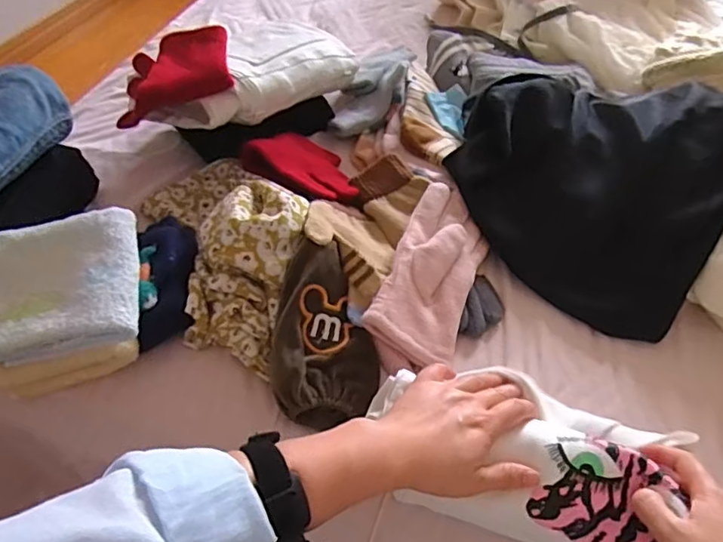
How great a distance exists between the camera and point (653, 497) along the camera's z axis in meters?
0.389

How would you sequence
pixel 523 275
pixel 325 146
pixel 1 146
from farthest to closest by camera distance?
pixel 325 146 > pixel 523 275 > pixel 1 146

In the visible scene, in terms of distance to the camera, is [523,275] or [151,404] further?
[523,275]

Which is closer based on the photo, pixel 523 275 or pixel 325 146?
pixel 523 275

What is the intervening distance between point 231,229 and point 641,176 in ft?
1.385

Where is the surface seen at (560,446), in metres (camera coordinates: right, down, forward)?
(0.149, 0.132, 0.424)

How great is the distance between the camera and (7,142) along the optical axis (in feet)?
1.688

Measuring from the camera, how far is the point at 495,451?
417mm

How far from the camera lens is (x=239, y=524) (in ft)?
1.007

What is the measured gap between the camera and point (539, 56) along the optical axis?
0.842 metres

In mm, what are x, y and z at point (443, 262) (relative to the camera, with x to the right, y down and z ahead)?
(79, -8, 542)

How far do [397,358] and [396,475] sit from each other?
144 millimetres

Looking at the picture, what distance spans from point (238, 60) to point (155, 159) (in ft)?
0.540

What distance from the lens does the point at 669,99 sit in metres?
0.637

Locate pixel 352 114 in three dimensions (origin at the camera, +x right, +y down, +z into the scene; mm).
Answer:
(-12, -198, 713)

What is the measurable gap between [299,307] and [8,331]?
23.2cm

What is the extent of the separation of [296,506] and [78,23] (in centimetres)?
202.0

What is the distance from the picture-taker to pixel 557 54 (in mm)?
839

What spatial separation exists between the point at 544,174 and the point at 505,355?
0.692 feet

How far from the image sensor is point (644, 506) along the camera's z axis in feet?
1.274

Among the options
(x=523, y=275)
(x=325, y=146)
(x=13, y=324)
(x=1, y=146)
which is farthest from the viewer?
(x=325, y=146)

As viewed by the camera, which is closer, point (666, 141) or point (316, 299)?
point (316, 299)

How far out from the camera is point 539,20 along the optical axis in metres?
0.859
